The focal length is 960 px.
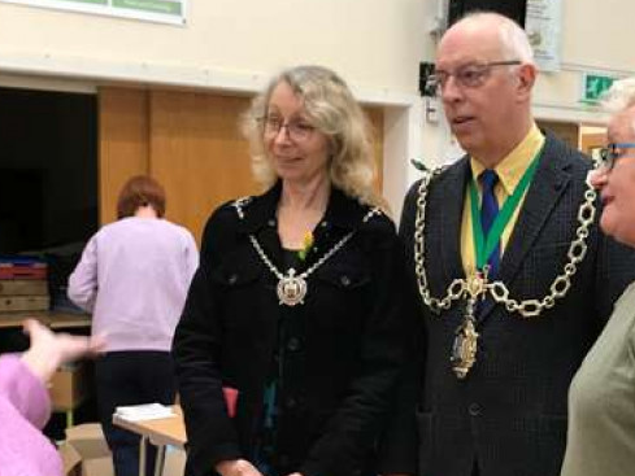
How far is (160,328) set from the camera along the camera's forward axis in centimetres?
418

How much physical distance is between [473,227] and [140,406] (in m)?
2.33

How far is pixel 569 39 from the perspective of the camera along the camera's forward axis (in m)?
6.65

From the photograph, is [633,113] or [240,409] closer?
[633,113]

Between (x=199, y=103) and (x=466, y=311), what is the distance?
3.86 metres

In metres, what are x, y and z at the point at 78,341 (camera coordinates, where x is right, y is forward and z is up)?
(-0.41, 1.70, -0.18)

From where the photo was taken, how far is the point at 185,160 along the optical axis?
541 cm

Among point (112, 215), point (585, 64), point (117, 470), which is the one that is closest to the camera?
point (117, 470)

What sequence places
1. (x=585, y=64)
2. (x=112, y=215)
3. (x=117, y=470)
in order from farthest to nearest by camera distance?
1. (x=585, y=64)
2. (x=112, y=215)
3. (x=117, y=470)

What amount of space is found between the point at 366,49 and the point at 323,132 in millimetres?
4026

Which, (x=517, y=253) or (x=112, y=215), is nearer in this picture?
(x=517, y=253)

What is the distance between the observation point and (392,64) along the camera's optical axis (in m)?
5.95

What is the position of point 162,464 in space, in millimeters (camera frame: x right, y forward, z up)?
(-622, 3910, -922)

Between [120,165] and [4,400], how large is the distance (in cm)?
408

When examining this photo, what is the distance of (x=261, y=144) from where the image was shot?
2062 millimetres

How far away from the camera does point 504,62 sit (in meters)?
1.84

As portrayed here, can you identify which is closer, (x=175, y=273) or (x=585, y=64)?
(x=175, y=273)

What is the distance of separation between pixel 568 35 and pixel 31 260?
3837mm

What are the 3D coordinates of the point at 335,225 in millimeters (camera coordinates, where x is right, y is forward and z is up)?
(38, 1946, 25)

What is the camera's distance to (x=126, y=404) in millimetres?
4319

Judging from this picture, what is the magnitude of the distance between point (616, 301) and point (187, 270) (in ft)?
9.32

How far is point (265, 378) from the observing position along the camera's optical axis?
191 centimetres

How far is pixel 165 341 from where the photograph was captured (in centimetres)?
420
